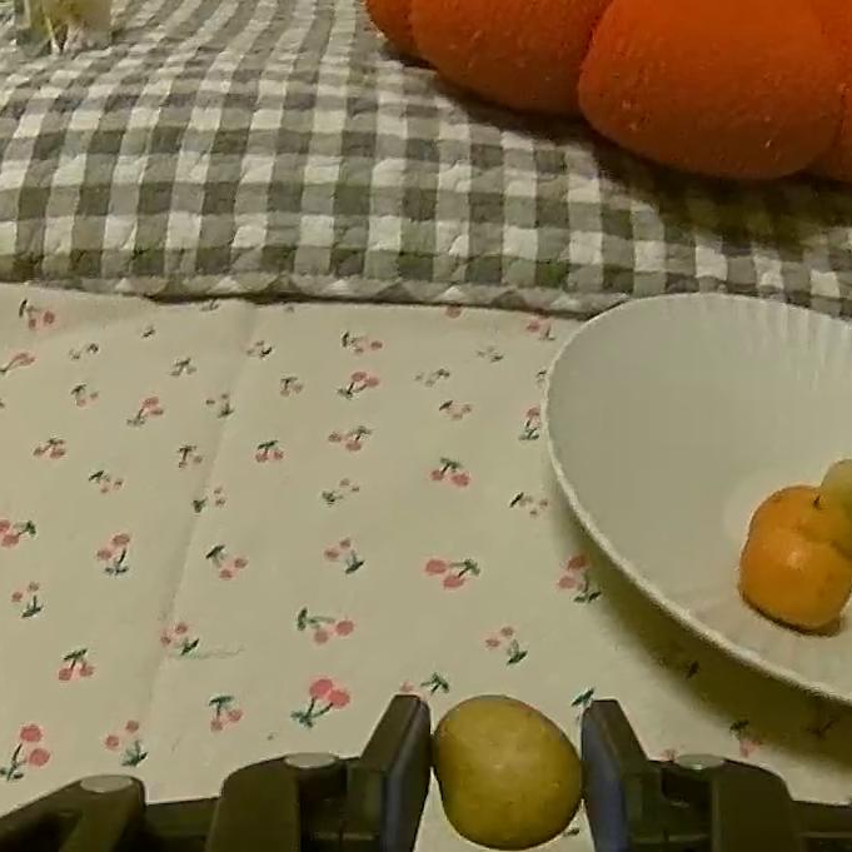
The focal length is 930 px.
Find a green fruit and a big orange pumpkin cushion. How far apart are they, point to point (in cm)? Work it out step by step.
Green fruit: at (508, 768), depth ~ 13.8 cm
Big orange pumpkin cushion: at (772, 63), depth ~ 38.9 cm
Gap across the image ~ 27.4 cm
Depth gap = 38.9 - 13.8 = 25.1 cm
Straight-line distance = sqrt(gap across the image**2 + depth gap**2) = sqrt(27.4**2 + 25.1**2) = 37.2 cm
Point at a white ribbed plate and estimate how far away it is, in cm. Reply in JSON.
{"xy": [689, 408], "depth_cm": 34.7}
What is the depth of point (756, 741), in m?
0.262
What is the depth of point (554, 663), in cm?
27.7
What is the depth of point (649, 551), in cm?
28.0
